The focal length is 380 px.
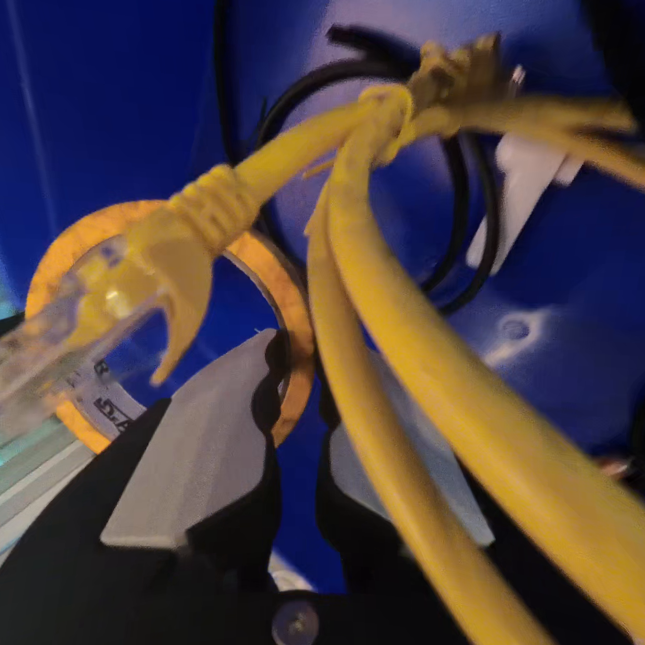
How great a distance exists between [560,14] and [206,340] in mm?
181

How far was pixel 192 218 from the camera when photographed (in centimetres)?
6.7

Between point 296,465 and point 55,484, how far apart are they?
201.84 inches

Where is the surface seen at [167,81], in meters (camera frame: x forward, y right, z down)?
(0.167, -0.066, -0.100)

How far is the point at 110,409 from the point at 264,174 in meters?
0.11

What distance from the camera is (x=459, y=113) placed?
0.370ft

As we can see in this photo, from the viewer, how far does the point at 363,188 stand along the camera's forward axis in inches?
2.71

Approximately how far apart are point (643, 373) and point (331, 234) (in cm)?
14.1

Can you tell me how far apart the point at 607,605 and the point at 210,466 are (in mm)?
61

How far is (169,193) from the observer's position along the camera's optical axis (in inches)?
8.37

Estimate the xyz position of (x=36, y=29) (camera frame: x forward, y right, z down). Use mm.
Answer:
(122, -89, -89)

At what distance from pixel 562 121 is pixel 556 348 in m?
0.08

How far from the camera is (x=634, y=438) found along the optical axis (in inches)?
5.78

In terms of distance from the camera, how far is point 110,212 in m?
0.11

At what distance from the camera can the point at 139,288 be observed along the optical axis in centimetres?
6.3

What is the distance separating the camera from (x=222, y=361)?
0.10 m

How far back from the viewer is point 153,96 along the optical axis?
16.7 cm

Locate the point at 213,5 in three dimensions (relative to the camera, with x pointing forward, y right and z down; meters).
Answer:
(0.157, -0.043, -0.120)
